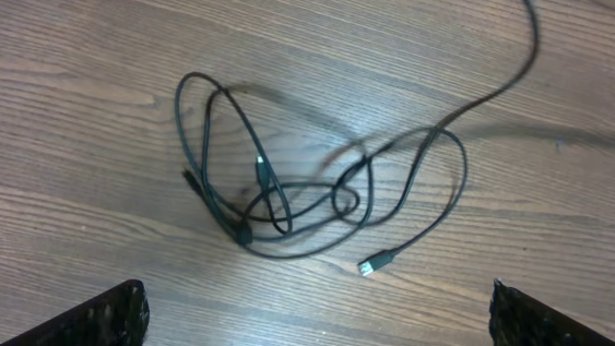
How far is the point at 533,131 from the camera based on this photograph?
0.41 metres

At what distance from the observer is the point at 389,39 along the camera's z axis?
0.39m

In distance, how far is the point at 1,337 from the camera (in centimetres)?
35.8

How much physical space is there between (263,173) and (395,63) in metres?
0.19

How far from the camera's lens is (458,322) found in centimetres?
41.1

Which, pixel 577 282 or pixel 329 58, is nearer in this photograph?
pixel 329 58

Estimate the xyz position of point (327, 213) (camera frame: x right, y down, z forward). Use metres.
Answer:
(0.022, 0.044, 0.389)

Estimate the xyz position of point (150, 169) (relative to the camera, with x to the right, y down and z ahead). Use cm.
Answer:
(-15.9, -0.3, 36.8)

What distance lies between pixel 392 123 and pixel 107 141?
0.30 m

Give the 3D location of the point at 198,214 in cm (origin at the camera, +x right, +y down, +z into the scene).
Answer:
(-11.3, 4.3, 37.4)

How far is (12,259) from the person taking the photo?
1.172 feet

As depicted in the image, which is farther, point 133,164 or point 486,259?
point 486,259

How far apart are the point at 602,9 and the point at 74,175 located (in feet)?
2.06

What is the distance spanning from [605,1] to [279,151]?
432 mm

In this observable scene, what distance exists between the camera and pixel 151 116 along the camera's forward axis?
36.6 cm

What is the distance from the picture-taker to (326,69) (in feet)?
1.26

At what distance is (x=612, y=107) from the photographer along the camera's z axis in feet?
1.39

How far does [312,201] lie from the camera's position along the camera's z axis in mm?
386

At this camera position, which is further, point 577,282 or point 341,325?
point 577,282

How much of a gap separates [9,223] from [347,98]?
360 millimetres

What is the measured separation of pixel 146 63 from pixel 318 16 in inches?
7.20
